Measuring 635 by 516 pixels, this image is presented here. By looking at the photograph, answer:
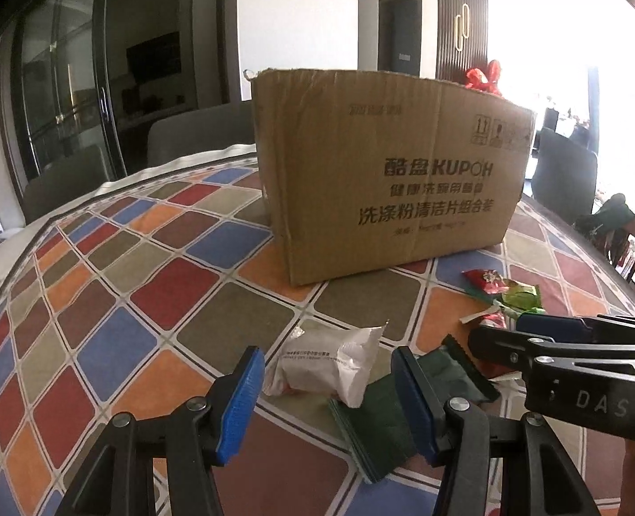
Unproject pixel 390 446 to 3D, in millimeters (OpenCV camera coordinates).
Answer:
(36, 92, 107)

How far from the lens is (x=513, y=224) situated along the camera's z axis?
29.2 cm

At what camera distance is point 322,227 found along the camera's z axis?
178mm

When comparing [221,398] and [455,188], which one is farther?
[455,188]

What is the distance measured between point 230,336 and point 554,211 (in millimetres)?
1562

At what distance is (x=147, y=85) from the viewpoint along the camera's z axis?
2264mm

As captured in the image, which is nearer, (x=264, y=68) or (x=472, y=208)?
(x=472, y=208)

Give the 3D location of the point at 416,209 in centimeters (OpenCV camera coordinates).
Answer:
(7.2, -3.6, 18.8)

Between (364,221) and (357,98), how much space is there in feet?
0.272

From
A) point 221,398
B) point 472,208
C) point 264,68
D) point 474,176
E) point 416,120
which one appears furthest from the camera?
point 264,68

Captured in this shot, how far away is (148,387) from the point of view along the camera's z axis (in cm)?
13.9

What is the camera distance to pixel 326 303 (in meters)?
0.197

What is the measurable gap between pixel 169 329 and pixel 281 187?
132mm

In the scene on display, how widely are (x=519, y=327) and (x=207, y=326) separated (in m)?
0.221

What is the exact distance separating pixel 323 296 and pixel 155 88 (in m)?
3.506

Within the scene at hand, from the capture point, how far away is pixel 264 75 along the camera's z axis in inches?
4.77

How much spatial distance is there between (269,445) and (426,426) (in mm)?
91

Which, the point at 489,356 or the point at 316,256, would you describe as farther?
the point at 316,256

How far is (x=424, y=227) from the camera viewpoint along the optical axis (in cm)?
20.1

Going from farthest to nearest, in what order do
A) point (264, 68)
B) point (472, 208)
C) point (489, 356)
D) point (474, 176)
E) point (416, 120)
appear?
point (264, 68)
point (472, 208)
point (474, 176)
point (416, 120)
point (489, 356)

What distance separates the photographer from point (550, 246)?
256mm

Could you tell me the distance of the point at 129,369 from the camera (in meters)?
0.148

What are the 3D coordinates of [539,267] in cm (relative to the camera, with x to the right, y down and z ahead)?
(24.0, 0.4, 22.3)
